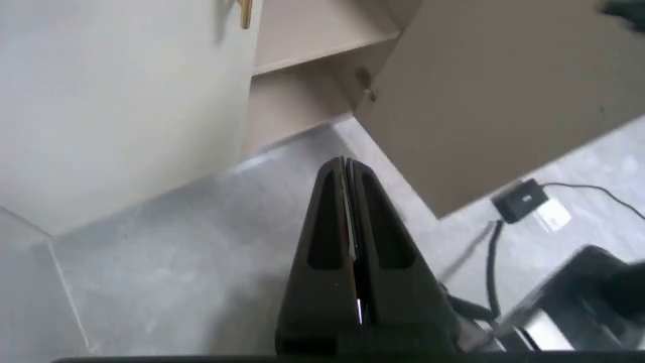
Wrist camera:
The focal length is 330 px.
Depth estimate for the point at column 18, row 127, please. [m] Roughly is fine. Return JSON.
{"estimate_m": 0.37}
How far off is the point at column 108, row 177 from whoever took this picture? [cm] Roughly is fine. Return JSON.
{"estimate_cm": 56}
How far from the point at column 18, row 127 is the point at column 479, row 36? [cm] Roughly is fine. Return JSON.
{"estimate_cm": 70}
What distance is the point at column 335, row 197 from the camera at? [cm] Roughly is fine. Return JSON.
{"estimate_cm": 10}
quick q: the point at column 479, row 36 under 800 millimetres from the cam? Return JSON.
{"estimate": true}
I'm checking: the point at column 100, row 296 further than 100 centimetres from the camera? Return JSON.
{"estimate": false}
